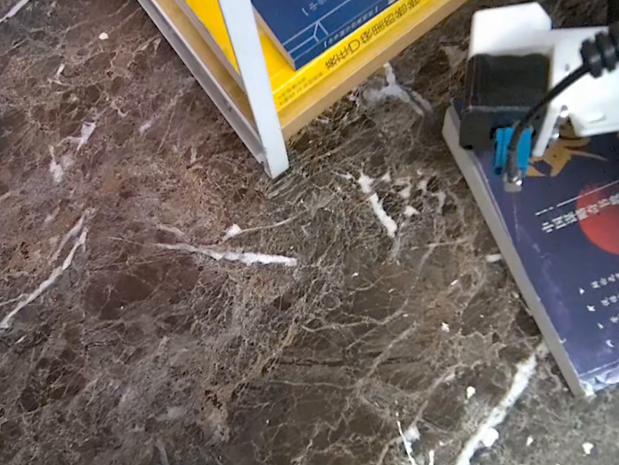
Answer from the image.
3D dist the spot at x=20, y=100 to the spot at x=102, y=373:
19.6 cm
the spot at x=20, y=100 depth:
35.0 cm
the spot at x=158, y=232 distance to camera:
29.8 cm
the spot at x=141, y=410 camera distance:
26.0 cm
3D distance between the spot at x=579, y=297 and the spot at x=141, y=410:
22.4 cm
lens-to-spot at x=225, y=398 distance:
25.7 cm
the spot at x=168, y=457 camera depth:
24.9 cm
